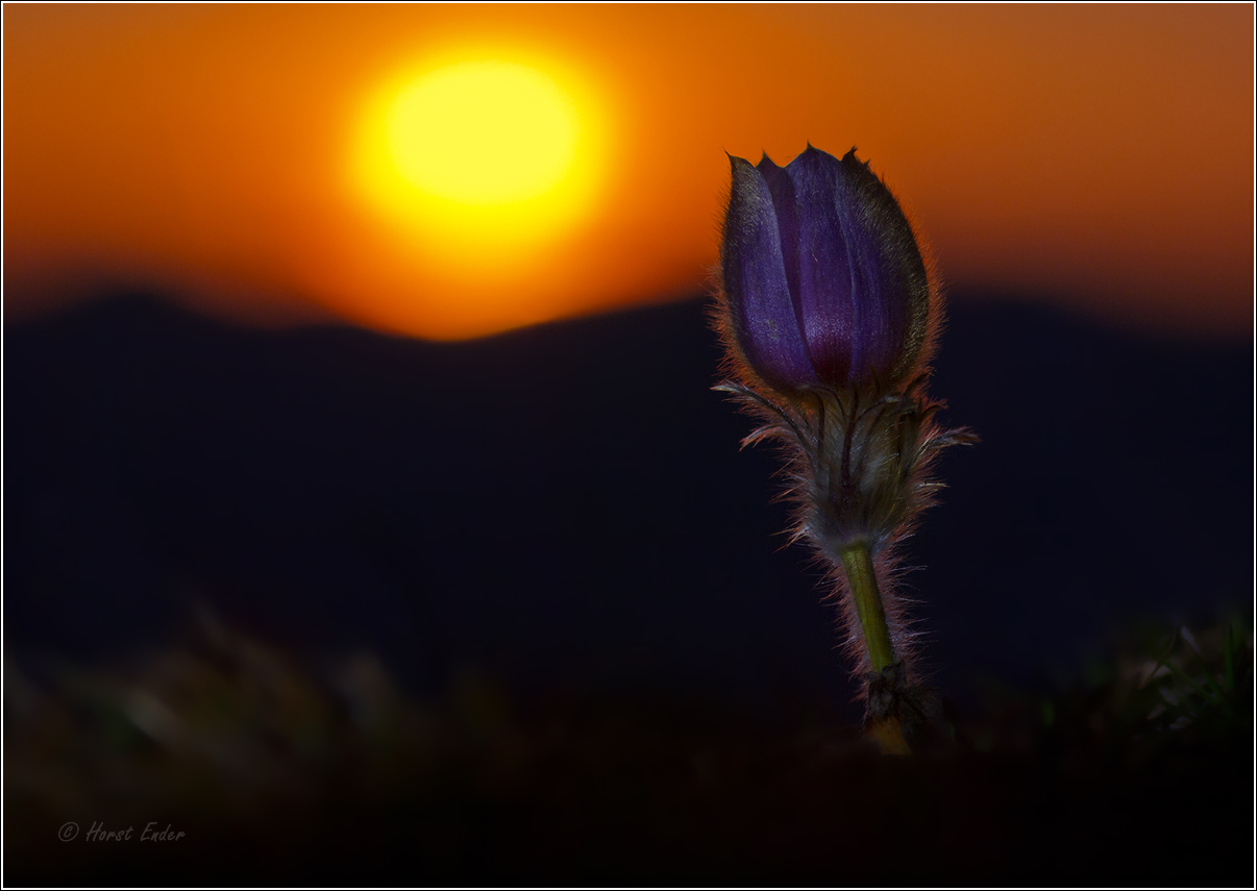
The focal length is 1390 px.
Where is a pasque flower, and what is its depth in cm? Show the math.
Position in the image: (839, 382)
Endpoints: (798, 156), (904, 744)
Size in pixels = √((904 − 798)² + (744 − 156)²) = 597 px
Actual size ≈ 9.8 cm
Distance from the camera = focal length × actual size / size in pixels = 1390 × 9.8 / 597 = 22.8 cm
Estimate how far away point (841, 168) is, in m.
0.221
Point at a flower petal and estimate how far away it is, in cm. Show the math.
Position in the image: (824, 267)
Endpoints: (810, 146), (835, 382)
Size in pixels = √((835 − 810)² + (382 − 146)²) = 237 px
Actual size ≈ 3.8 cm
Distance from the camera = focal length × actual size / size in pixels = 1390 × 3.8 / 237 = 22.3 cm
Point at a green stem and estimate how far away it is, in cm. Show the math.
Position in the image: (868, 604)
Endpoints: (853, 544), (884, 667)
Size in pixels = √((884 − 853)² + (667 − 544)²) = 127 px
Actual size ≈ 2.1 cm
Distance from the camera = focal length × actual size / size in pixels = 1390 × 2.1 / 127 = 23.0 cm
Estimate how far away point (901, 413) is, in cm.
23.0
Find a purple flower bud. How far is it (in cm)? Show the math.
Position in the image: (823, 274)
Endpoints: (766, 156), (873, 388)
Size in pixels = √((873 − 766)² + (388 − 156)²) = 255 px
Actual size ≈ 4.1 cm
Distance from the camera = focal length × actual size / size in pixels = 1390 × 4.1 / 255 = 22.3 cm
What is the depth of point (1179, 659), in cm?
22.4
